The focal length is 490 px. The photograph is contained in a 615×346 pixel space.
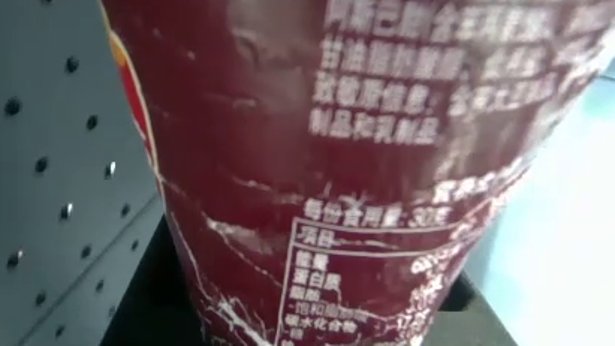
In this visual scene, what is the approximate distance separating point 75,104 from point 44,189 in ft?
0.10

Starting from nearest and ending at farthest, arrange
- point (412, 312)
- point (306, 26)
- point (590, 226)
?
1. point (306, 26)
2. point (412, 312)
3. point (590, 226)

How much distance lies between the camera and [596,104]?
42.3 centimetres

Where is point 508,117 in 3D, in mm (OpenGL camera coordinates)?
(17, 5, -44)

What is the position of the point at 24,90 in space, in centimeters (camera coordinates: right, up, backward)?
(-8.2, 2.4, -13.6)

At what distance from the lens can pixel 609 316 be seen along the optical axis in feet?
0.90

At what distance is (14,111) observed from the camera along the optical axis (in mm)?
135

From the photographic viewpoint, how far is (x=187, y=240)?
0.06 metres

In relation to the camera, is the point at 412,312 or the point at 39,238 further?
the point at 39,238

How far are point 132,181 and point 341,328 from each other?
15.9 centimetres

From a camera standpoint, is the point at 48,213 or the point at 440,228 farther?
the point at 48,213

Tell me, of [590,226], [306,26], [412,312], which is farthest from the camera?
[590,226]

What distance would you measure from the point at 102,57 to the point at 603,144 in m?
0.36

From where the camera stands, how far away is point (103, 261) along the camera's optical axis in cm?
19.7

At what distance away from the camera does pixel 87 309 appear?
19.8cm

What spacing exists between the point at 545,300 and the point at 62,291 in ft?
0.79

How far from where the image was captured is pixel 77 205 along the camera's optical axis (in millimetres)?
172

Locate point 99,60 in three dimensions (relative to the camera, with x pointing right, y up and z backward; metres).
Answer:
(-0.070, 0.038, -0.161)

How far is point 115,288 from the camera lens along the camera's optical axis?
21.2 cm

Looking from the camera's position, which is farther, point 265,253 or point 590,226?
point 590,226

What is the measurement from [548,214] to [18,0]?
0.31 metres

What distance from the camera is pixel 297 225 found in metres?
0.05

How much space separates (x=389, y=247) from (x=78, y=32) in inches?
5.35
